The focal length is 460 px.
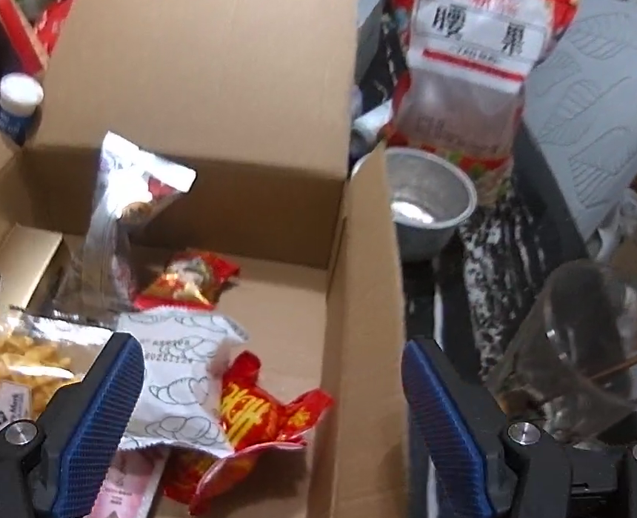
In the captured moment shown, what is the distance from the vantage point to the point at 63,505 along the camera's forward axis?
6.4cm

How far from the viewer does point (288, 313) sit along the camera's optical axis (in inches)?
12.29

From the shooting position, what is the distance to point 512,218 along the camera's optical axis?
16.51 inches

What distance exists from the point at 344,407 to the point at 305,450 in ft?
0.284

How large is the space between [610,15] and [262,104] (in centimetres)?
58.6

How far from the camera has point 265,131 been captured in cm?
28.1

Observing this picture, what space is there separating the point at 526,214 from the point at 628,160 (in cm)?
16.2

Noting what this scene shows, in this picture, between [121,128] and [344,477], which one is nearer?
[344,477]

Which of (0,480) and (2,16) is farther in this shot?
(2,16)

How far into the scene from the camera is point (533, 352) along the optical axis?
0.202 m

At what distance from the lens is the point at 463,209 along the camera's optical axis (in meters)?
0.344

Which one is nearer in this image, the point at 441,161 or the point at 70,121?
the point at 70,121

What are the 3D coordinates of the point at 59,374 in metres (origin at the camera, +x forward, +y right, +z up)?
(0.213, -0.138, -0.066)

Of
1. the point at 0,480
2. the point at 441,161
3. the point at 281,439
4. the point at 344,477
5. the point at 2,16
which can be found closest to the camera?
the point at 0,480

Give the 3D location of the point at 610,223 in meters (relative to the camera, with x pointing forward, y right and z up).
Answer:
(1.367, 1.033, 0.099)

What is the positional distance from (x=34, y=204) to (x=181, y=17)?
182 millimetres

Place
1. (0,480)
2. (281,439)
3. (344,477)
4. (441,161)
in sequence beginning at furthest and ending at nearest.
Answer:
(441,161) → (281,439) → (344,477) → (0,480)

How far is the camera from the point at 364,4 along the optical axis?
0.501m

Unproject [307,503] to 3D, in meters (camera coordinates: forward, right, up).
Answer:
(0.225, -0.003, -0.134)

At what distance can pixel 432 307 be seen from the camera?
334 millimetres

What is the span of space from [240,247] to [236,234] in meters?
0.013

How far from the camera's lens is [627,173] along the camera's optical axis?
17.27 inches

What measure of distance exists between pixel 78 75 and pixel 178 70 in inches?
3.06
